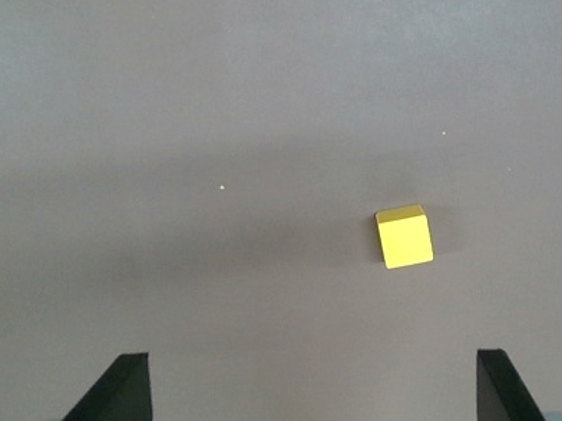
[request] How far left or right of the fingertips is the block near column 405, row 238? Round it.
[reply] Right by 7 cm
[request] Suppose you drive the end effector forward by 20 cm. Would you still come up short of the block near column 405, row 238?
[reply] Yep
